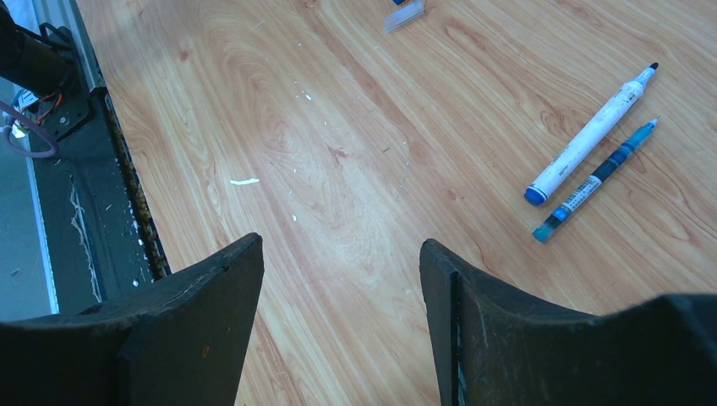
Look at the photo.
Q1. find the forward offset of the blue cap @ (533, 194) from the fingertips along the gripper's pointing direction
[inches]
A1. 3.5 inches.

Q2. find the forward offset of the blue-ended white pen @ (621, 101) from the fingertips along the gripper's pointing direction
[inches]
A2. 5.6 inches.

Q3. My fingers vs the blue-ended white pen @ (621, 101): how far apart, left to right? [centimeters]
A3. Right 19.9 centimeters.

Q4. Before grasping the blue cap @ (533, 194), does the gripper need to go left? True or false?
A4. False.

